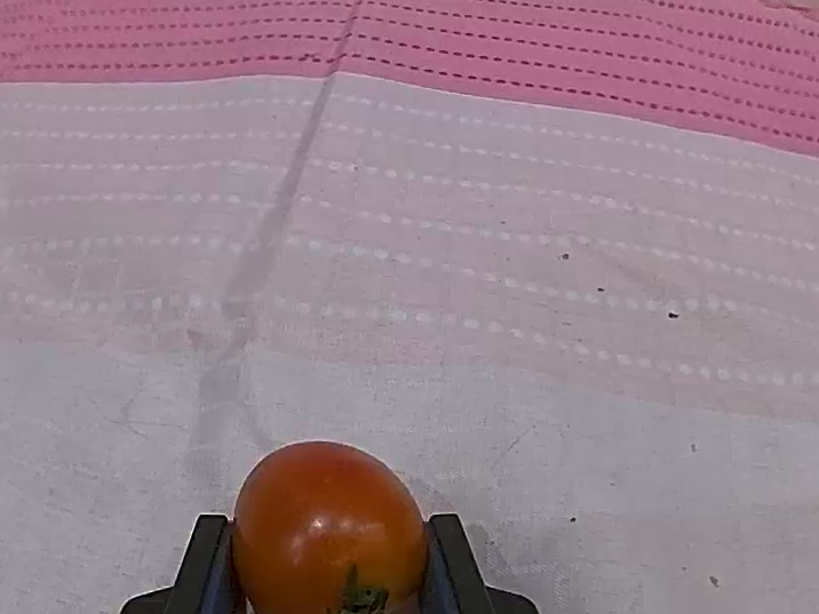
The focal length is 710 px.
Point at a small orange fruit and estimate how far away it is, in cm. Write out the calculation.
Location: (326, 526)
Opposite edges: (233, 557), (421, 519)
Apparent size = sqrt((421 - 233)^2 + (557 - 519)^2) = 192 px
True size ≈ 2.9 cm
Depth = focal length * true size / apparent size = 710 * 2.9 / 192 = 10.7 cm
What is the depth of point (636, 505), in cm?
12.6
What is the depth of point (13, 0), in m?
0.324
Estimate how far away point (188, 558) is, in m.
0.099
